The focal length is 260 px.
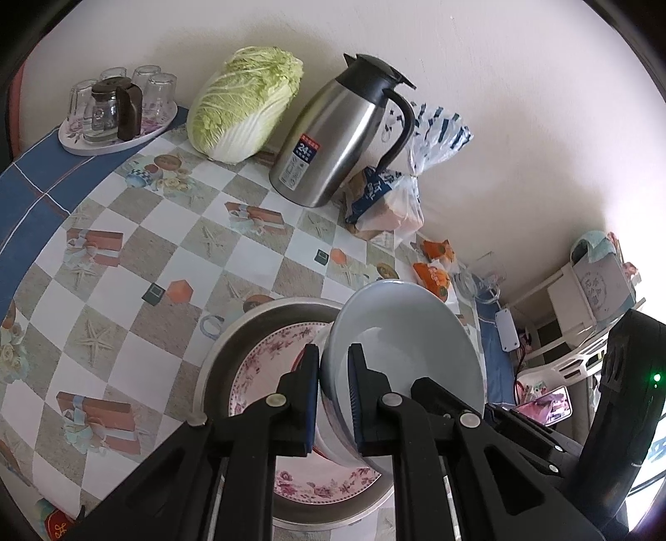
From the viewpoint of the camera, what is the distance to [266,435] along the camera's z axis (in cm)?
6.4

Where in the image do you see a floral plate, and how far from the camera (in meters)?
(262, 366), 0.224 meters

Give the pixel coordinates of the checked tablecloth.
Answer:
(125, 266)

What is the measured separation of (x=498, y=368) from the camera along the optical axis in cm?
51.4

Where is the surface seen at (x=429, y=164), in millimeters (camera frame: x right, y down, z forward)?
(158, -197, 359)

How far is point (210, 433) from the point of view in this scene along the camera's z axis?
0.063 m

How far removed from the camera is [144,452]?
0.150 metres

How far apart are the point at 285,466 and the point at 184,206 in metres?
0.342

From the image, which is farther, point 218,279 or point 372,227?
point 372,227

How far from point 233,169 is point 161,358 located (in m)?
0.329

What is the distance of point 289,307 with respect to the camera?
0.244 m

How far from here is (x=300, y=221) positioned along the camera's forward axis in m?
0.407

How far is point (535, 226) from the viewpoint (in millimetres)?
519

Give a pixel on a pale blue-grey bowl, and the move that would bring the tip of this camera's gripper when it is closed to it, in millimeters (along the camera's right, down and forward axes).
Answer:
(408, 329), offset (50, -7, 28)

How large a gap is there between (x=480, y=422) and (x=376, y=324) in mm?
94

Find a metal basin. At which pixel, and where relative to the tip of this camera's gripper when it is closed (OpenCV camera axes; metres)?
(227, 354), offset (-0.086, 0.022, 0.064)

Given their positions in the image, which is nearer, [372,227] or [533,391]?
[372,227]

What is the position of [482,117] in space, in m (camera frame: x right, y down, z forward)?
(0.300, -0.337, 0.360)

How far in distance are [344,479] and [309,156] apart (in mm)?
421

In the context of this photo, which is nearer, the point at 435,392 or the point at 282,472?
the point at 435,392

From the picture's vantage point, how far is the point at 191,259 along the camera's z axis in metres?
0.276
